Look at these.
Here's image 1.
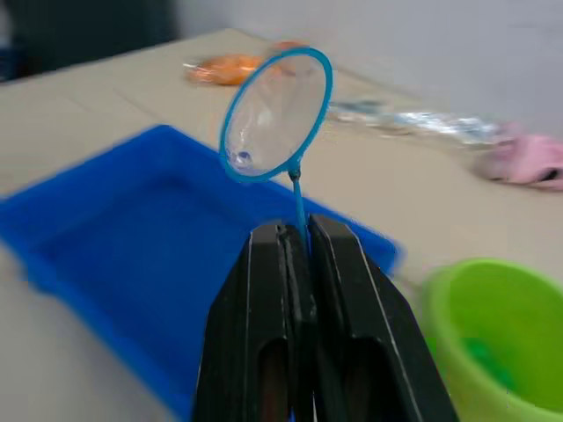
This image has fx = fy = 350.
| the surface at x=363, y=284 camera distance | 6cm |
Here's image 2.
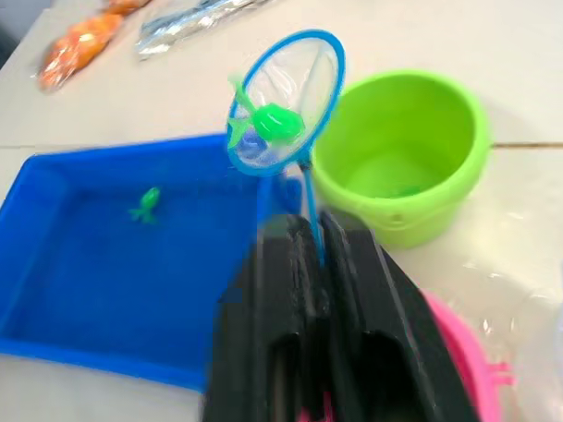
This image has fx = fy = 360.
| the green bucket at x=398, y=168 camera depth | 29cm |
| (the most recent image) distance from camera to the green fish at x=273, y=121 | 17cm |
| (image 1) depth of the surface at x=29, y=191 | 28cm |
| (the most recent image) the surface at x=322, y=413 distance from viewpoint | 6cm |
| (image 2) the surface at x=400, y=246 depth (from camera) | 26cm |
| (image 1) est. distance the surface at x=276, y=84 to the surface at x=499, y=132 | 47cm |
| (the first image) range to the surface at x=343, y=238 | 7cm |
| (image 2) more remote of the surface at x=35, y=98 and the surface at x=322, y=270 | the surface at x=35, y=98 |
